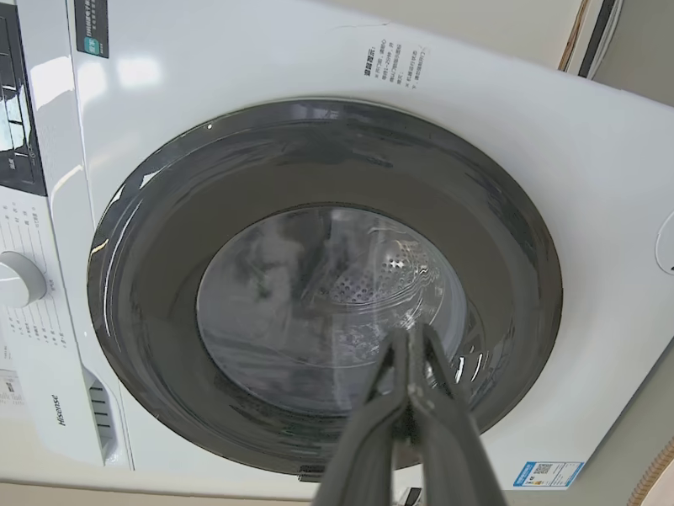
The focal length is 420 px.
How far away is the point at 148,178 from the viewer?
14.13 inches

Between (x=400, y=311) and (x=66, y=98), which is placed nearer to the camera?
(x=66, y=98)

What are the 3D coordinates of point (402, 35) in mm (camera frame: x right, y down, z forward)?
(50, -166, 315)

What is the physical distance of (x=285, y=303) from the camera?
1.558ft

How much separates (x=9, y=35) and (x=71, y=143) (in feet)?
0.279

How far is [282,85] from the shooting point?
1.118 ft

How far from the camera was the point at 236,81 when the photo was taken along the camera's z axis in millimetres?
343

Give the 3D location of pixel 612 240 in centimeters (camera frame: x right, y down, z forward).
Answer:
(27.6, -1.3, 37.6)

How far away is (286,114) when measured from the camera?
0.322 metres

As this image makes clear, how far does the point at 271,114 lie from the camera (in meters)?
0.323

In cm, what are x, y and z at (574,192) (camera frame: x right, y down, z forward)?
(22.1, -5.7, 35.7)

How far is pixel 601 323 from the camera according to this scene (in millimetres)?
421

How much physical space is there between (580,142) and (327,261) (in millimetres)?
274

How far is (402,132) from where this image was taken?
1.057ft

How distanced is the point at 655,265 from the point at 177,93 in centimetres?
48.0

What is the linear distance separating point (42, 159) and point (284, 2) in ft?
0.800

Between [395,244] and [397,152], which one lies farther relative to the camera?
[395,244]

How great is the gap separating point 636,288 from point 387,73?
342mm

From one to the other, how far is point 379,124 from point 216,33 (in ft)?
0.456

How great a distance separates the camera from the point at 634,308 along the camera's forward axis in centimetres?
40.9

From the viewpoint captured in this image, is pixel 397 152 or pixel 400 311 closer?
pixel 397 152
